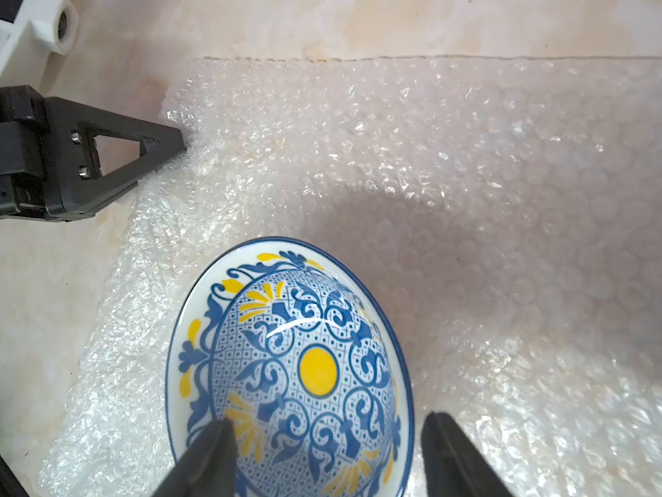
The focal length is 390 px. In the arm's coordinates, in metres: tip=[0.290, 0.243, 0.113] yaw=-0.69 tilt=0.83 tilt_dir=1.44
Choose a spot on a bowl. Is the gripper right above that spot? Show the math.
Bowl: at (287, 360)
Spot straight below the gripper: (402, 406)
Offset right in the picture ≈ -0.071 m
Offset up in the picture ≈ 0.008 m
Picture right, in the arm's axes = (cos(yaw), sin(yaw)) = (cos(-0.69), sin(-0.69)) = (0.771, -0.637)
Picture up, in the arm's axes = (-sin(yaw), cos(yaw)) = (0.637, 0.771)
Move = offset right * picture right + offset up * picture up = -0.071 * (0.771, -0.637) + 0.008 * (0.637, 0.771) = (-0.050, 0.051) m
New position = tip + move = (0.290, 0.243) + (-0.050, 0.051) = (0.240, 0.294) m
Distance to move = sqrt((-0.050)^2 + 0.051^2) = 0.071 m
Lined up (within 0.02 m)? 0.071 >= 0.02, so no
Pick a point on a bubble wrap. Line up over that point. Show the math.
Bubble wrap: at (614, 235)
Spot straight below the gripper: (402, 406)
Offset right in the picture ≈ 0.073 m
Offset up in the picture ≈ 0.059 m
Picture right, in the arm's axes = (cos(yaw), sin(yaw)) = (cos(-0.69), sin(-0.69)) = (0.771, -0.637)
Picture up, in the arm's axes = (-sin(yaw), cos(yaw)) = (0.637, 0.771)
Move = offset right * picture right + offset up * picture up = 0.073 * (0.771, -0.637) + 0.059 * (0.637, 0.771) = (0.094, -0.001) m
New position = tip + move = (0.290, 0.243) + (0.094, -0.001) = (0.384, 0.242) m
Distance to move = sqrt(0.094^2 + (-0.001)^2) = 0.094 m
Lined up before moving (within 0.02 m)? 0.094 >= 0.02, so no
